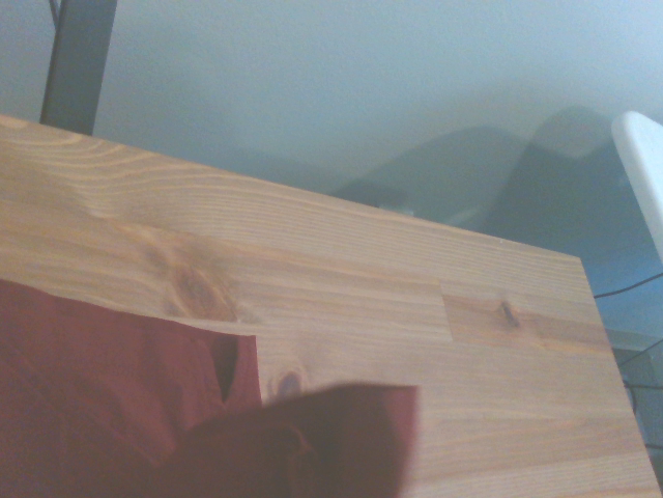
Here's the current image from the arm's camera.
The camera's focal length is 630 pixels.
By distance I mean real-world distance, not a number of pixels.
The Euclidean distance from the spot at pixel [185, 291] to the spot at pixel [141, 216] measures 0.042 m.
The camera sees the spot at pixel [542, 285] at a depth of 0.491 m.
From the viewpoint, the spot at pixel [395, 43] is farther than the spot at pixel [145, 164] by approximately 0.326 m.
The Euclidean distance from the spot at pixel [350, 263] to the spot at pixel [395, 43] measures 0.353 m.
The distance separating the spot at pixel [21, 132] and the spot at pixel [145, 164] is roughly 0.057 m.
